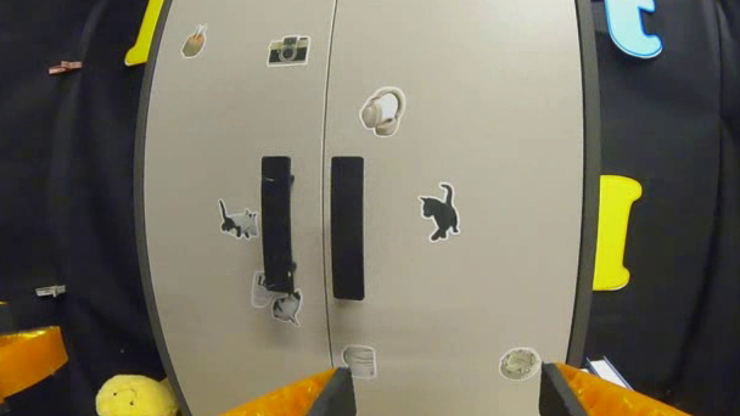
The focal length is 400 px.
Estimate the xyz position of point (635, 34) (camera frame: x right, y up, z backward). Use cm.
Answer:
(63.7, 49.6, -70.5)

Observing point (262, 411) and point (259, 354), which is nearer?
point (262, 411)

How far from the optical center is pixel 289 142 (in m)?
0.389

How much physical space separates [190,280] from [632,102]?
94.1 cm

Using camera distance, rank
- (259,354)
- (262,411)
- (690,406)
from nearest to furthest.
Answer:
(262,411) < (259,354) < (690,406)

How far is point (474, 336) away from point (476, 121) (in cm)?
23.9

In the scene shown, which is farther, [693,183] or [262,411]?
[693,183]

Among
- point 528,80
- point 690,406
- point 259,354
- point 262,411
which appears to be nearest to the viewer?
point 262,411

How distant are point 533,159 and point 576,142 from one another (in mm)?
47

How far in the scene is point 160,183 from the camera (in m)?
0.443

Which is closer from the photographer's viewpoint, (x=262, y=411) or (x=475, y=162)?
(x=262, y=411)

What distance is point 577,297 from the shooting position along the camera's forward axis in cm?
33.1

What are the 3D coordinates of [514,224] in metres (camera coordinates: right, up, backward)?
(0.132, -0.018, -0.341)

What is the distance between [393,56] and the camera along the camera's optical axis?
356 millimetres

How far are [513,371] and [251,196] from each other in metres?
0.344

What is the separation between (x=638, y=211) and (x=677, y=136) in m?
0.232

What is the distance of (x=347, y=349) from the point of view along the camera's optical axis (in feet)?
1.279

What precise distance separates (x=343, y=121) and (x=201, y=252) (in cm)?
24.1

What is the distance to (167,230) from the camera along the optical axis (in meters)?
0.443

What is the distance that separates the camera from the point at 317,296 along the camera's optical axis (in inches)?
15.53

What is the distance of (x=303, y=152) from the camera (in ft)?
1.264

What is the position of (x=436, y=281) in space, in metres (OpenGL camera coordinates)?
(0.062, -0.081, -0.363)

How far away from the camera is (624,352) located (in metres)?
0.740
